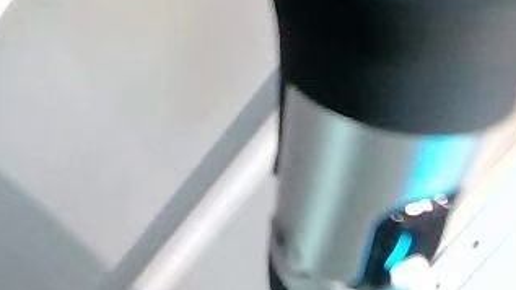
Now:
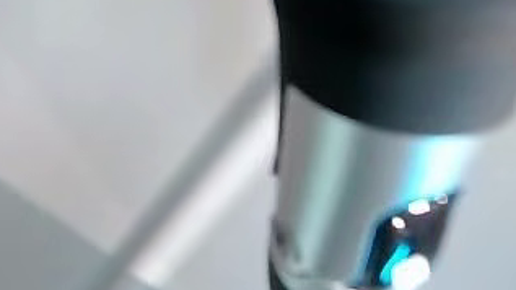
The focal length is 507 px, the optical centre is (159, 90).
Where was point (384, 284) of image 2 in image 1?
on the gripper
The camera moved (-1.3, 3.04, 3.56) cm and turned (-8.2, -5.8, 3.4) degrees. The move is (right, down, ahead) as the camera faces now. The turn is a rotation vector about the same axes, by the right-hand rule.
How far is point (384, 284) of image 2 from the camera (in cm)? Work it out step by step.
Match in image 1: it moves with the camera, so can't triangulate
Estimated depth ≈ 8.0 cm
